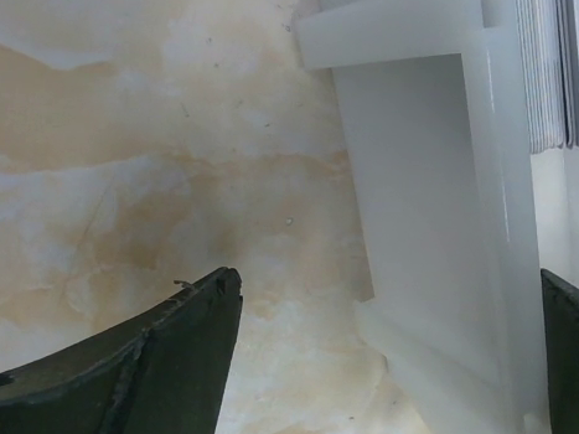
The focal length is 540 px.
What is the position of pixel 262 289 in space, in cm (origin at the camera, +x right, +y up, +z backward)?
(-0.8, -2.3, -17.1)

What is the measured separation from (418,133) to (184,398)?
0.08m

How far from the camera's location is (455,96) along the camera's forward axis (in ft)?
0.37

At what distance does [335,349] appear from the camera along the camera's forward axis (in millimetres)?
185

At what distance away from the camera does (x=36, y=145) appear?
14.1 cm

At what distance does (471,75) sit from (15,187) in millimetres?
110

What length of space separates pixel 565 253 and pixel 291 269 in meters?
0.12

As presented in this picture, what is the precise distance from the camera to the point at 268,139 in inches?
6.39

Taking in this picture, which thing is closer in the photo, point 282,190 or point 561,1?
point 561,1

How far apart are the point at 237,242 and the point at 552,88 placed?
0.10 metres

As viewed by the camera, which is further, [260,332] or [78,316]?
[260,332]

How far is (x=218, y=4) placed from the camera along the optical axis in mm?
150

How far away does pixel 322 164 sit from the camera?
17.1 centimetres

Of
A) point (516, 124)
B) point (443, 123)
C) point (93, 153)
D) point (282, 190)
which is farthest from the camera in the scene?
point (282, 190)

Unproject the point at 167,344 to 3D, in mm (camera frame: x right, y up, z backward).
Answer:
(-22, -24, -106)

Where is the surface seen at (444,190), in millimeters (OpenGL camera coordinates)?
(38, 7, -128)

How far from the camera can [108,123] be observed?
0.478 feet

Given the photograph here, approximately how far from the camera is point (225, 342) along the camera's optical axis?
139 mm

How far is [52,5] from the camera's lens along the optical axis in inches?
5.37

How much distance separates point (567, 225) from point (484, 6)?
0.15 metres

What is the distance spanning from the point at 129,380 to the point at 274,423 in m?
0.10

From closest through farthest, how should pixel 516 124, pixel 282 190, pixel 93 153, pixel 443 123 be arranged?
pixel 516 124 < pixel 443 123 < pixel 93 153 < pixel 282 190

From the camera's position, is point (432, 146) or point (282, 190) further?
point (282, 190)
